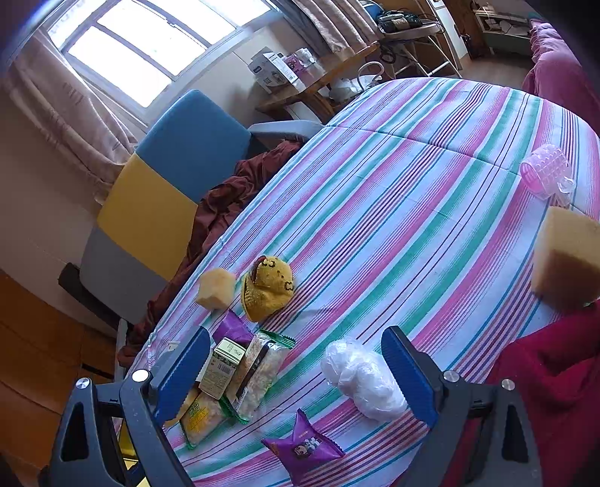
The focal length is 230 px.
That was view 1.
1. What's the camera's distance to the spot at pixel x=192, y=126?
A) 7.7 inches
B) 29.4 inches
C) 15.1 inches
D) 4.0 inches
B
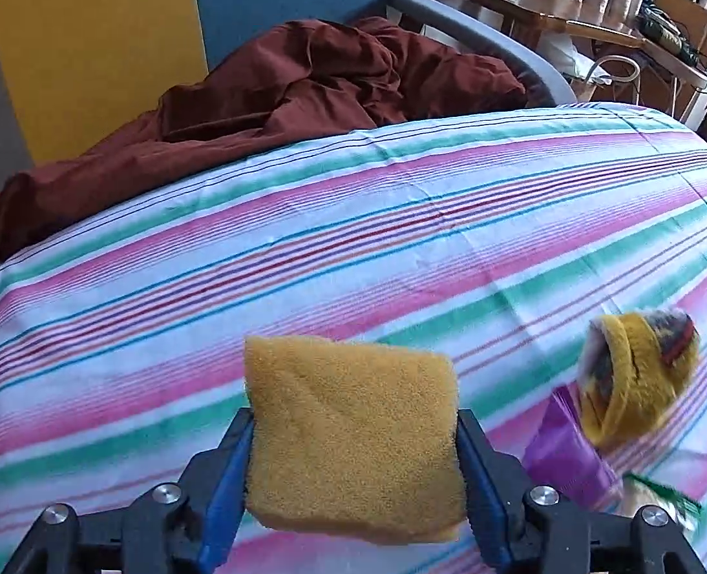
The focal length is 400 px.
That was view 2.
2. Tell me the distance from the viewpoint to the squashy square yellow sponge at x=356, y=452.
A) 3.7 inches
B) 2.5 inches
A
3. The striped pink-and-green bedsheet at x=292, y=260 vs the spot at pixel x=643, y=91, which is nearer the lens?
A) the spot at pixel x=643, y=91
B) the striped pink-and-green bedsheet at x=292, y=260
B
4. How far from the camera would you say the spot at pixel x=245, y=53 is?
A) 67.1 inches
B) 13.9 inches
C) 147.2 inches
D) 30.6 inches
B
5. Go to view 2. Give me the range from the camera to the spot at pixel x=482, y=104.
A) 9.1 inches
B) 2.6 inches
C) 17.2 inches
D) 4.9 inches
C
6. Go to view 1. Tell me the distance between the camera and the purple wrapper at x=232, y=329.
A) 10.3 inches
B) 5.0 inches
A
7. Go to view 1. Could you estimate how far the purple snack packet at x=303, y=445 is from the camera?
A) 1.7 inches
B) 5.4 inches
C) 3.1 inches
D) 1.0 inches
B
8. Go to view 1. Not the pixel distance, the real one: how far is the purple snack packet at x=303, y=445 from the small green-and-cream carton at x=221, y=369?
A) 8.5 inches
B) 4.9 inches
B
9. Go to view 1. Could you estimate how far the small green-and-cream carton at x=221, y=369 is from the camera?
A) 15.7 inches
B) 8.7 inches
B
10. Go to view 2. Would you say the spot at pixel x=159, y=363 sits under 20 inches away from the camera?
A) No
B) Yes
B
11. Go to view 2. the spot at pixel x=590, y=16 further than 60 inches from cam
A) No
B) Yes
A
